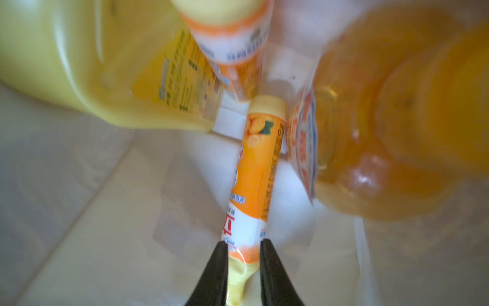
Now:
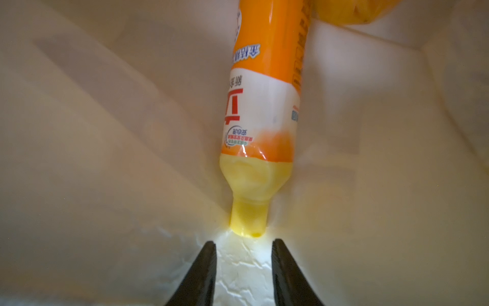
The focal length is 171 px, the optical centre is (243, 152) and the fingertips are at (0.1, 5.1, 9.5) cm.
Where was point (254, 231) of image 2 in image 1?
[234, 302]
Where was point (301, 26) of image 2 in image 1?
[268, 187]
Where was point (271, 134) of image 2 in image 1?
[247, 247]
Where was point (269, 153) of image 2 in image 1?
[245, 258]
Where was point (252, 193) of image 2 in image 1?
[236, 278]
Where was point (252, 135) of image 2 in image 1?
[237, 246]
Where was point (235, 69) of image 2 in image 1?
[231, 204]
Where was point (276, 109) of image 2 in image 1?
[251, 234]
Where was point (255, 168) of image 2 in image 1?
[238, 264]
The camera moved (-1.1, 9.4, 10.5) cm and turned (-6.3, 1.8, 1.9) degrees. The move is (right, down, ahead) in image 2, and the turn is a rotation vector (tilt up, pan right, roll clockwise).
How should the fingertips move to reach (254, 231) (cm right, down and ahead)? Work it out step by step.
Same point in image 1: (234, 302)
Lens distortion: small, but non-square pixels can throw off triangulation
Depth ~ 12.4 cm
Right of the camera ~ 0.8 cm
Down from the camera ~ 5.4 cm
From the fingertips = (right, down, depth) - fingertips = (0.8, 5.4, 12.4) - (0.1, 5.1, 9.5) = (0.7, 0.3, 2.9) cm
Between the fingers? no
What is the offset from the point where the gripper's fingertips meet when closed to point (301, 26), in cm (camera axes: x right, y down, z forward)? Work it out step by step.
Same point in image 1: (268, 187)
Lens distortion: small, but non-square pixels can throw off triangulation
Depth ~ 10.8 cm
Right of the camera ~ 3.6 cm
Down from the camera ~ -7.4 cm
From the fingertips = (right, down, depth) - fingertips = (3.6, -7.4, 10.8) - (0.1, 5.1, 9.5) = (3.5, -12.5, 1.3) cm
Between the fingers? no
